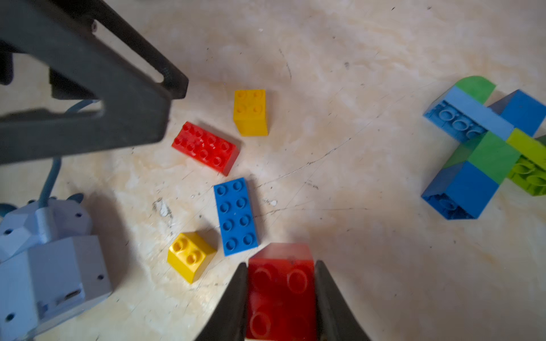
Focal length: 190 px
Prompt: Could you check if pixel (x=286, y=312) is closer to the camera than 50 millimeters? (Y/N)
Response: N

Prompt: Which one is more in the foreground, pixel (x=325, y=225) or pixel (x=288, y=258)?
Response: pixel (x=288, y=258)

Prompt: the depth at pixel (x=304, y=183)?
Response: 207 millimeters

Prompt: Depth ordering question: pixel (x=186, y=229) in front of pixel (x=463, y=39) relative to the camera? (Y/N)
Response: Y

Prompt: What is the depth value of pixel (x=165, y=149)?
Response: 224 millimeters

